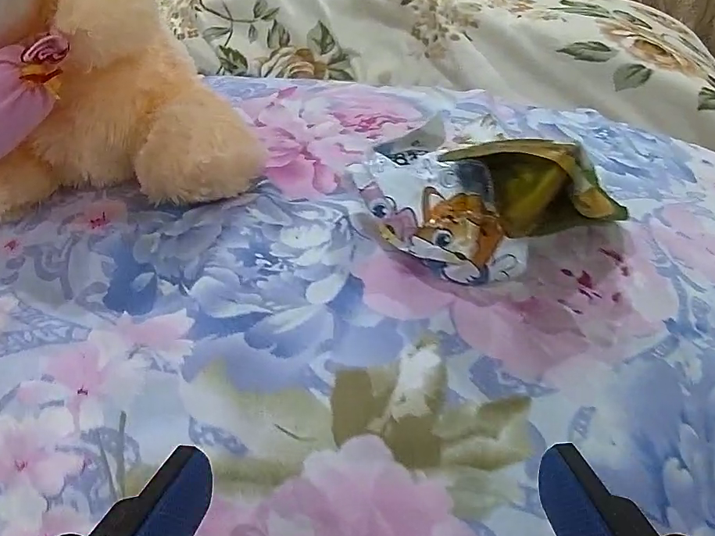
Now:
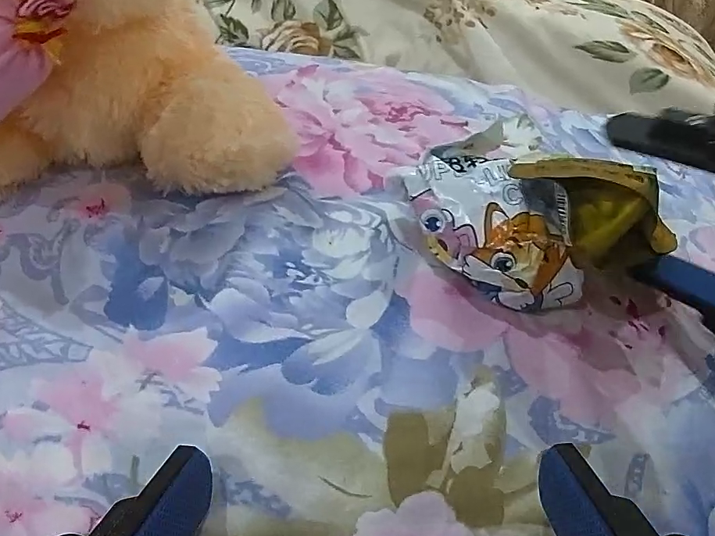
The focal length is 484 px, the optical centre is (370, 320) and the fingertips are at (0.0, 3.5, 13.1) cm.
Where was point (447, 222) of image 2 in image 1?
[391, 208]
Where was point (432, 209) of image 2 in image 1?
[377, 198]
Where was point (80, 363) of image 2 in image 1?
[81, 342]
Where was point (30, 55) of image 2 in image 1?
[34, 92]
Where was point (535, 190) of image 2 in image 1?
[473, 174]
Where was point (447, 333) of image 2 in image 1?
[395, 305]
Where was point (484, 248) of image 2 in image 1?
[424, 227]
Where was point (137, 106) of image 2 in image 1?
[129, 132]
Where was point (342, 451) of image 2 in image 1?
[294, 402]
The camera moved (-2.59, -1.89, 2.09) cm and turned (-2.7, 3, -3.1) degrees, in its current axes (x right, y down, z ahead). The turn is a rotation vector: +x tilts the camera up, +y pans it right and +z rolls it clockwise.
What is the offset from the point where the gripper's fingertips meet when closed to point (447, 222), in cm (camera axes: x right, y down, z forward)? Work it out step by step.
Match in image 1: (391, 208)
Lens distortion: small
With the camera's turn undone = (391, 208) rotated by (2.7, -3, 3.1) degrees = (372, 184)
Disparity in x = 372 − 447 = -75 px
Pixels from centre = 372 − 370 = 2 px
Depth = (focal length × move right − pixels from centre × move ahead) / disparity = (484 × (-2.59) − 2 × 2.09) / (-75) = (-1253.56 − 4.18) / (-75) = -1257.74 / (-75) = 16.8 cm
Right of the camera = (x − centre x) × depth / focal length = (447 − 370) × 16.8 / 484 = 2.7 cm
Down from the camera = (y − centre y) × depth / focal length = (222 − 320) × 16.8 / 484 = -3.4 cm
From the fingertips = (right, down, depth) − fingertips = (2.7, -3.4, 16.8) − (0.0, 3.5, 13.1) = (2.7, -6.9, 3.7) cm
If I closed now, would that point be between the fingertips? no
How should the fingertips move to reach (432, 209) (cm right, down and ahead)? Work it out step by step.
Match in image 1: (377, 198)
Lens distortion: small
With the camera's turn undone = (377, 198) rotated by (2.7, -3, 3.1) degrees = (359, 173)
Disparity in x = 359 − 432 = -73 px
Pixels from centre = 359 − 370 = -11 px
Depth = (focal length × move right − pixels from centre × move ahead) / disparity = (484 × (-2.59) − (-11) × 2.09) / (-73) = (-1253.56 − (-22.99)) / (-73) = -1230.57 / (-73) = 16.9 cm
Right of the camera ≈ 2.2 cm
Down from the camera ≈ -4.0 cm
From the fingertips = (right, down, depth) − fingertips = (2.2, -4.0, 16.9) − (0.0, 3.5, 13.1) = (2.2, -7.5, 3.8) cm
If I closed now, would that point be between the fingertips? no
